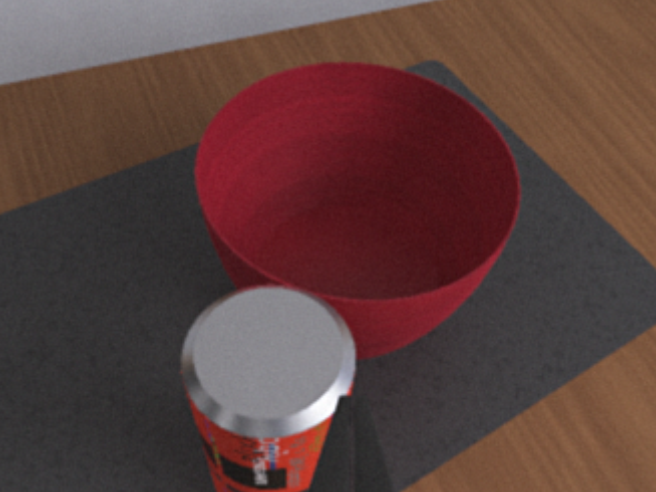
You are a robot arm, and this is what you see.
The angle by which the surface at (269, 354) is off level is 0 deg.
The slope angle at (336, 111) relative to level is 80 deg.
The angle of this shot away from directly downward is 38 deg.
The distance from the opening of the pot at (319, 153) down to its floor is 8.8 cm.
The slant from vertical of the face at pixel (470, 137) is 5 deg.
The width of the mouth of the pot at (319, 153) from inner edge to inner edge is 14.8 cm.
